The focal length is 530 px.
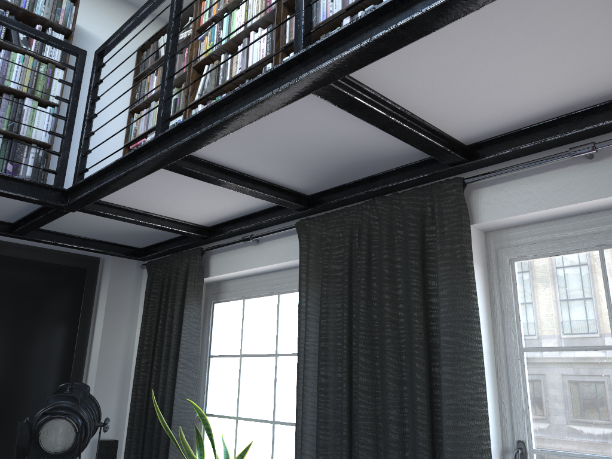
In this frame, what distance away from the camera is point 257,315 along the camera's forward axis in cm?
311

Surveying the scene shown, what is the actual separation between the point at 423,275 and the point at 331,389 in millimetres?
645

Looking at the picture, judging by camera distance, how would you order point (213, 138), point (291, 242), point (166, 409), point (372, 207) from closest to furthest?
1. point (213, 138)
2. point (372, 207)
3. point (291, 242)
4. point (166, 409)

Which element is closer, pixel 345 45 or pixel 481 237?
pixel 345 45

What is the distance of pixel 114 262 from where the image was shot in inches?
150

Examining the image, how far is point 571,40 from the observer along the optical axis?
1.43 meters

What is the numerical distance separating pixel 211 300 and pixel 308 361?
4.09 feet

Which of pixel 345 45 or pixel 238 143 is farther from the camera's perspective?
pixel 238 143

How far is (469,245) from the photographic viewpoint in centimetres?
199

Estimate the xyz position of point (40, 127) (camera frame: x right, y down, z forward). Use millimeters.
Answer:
(-1691, -514, 3372)

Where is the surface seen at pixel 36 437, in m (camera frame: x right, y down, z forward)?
(-1.29, 1.10, 2.53)

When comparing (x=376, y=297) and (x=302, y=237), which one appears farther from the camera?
(x=302, y=237)

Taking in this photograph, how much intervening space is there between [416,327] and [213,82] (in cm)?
205

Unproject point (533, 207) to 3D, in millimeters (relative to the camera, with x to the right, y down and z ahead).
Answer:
(822, -2, 1915)

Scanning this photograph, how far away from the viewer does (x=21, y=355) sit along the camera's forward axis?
133 inches

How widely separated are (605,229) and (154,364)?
2618 mm

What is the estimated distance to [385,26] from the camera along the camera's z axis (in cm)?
134

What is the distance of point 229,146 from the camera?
2.14 meters

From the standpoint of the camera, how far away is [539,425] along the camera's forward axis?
1865mm

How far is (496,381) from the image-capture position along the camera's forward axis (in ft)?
6.54

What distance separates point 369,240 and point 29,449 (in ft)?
6.18

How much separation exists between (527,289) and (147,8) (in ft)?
6.99

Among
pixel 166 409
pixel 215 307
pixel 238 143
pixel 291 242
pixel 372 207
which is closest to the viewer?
pixel 238 143
